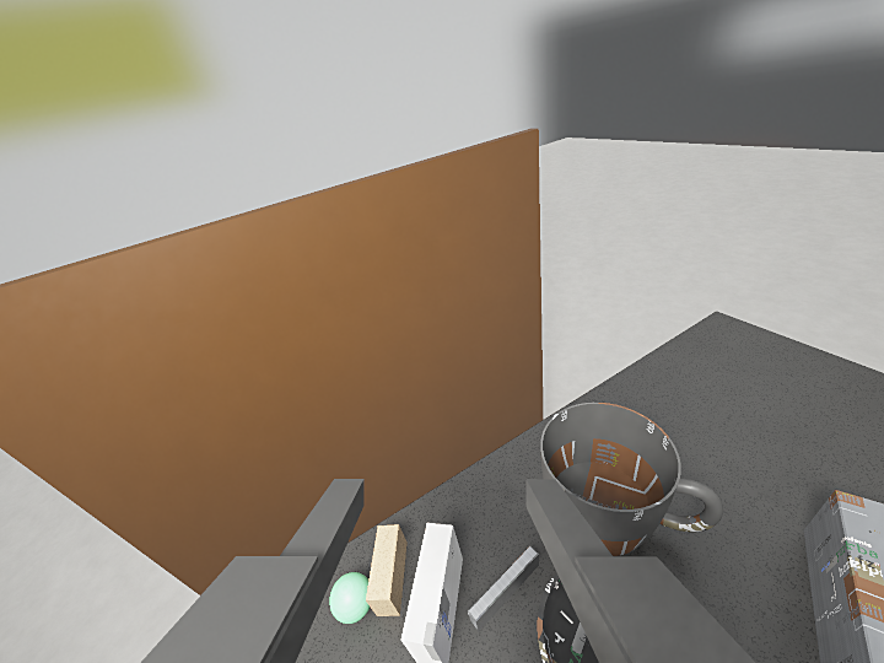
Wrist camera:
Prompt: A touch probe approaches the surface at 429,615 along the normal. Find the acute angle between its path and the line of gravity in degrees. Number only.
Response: 1

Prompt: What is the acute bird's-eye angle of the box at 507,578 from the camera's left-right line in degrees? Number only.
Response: 38

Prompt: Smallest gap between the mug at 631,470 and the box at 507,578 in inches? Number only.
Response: 1.1

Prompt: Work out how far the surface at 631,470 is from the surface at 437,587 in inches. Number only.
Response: 7.3

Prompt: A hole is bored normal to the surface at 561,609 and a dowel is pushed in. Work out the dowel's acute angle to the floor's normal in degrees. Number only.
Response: 48

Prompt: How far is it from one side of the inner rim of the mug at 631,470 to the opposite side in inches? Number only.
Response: 3.4

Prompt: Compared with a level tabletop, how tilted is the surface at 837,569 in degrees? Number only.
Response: 90

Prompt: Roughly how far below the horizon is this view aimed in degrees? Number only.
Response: 35

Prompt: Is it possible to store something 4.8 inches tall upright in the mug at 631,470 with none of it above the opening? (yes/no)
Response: No

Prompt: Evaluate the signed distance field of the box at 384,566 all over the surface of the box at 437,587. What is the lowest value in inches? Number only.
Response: 0.8

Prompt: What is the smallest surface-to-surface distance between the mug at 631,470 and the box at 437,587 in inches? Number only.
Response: 2.9

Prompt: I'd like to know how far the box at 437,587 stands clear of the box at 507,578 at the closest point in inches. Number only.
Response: 0.5

